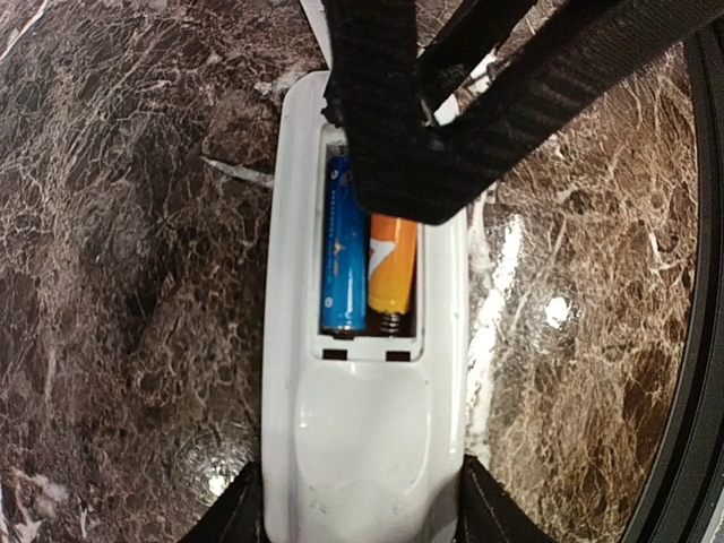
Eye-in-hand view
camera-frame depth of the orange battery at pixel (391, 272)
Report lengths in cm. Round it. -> It's about 9cm away.
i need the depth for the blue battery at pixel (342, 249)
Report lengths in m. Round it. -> Roughly 0.09m from the viewpoint.
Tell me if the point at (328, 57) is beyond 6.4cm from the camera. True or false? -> True.
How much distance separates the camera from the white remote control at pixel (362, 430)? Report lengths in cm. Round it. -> Estimated at 8cm.
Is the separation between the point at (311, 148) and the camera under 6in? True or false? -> True.
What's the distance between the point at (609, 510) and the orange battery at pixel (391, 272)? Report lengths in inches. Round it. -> My estimate is 5in.
